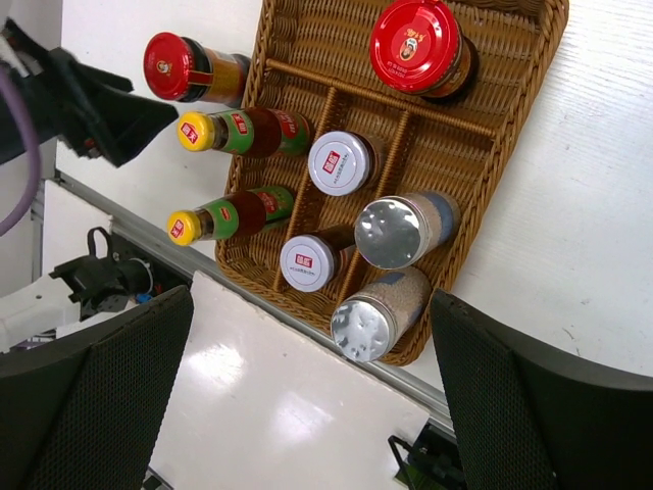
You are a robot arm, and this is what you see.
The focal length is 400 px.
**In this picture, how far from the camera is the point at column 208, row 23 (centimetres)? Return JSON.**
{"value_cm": 53.0}

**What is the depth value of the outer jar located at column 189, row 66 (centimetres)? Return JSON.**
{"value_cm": 40.0}

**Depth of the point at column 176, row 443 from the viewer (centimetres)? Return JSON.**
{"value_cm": 77.3}

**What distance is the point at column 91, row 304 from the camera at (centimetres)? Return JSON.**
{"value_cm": 56.4}

